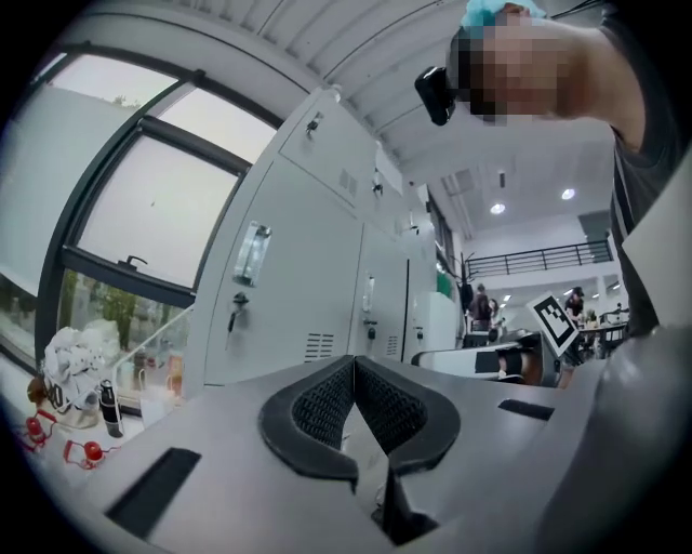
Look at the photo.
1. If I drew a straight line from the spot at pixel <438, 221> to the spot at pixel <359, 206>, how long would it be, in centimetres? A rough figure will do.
474 centimetres
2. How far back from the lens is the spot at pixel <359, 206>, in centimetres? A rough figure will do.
46 centimetres
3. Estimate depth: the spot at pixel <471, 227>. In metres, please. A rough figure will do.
4.40 metres
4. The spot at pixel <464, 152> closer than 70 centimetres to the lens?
no
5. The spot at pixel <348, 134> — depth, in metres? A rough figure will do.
0.47 metres
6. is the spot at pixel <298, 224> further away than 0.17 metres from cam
yes
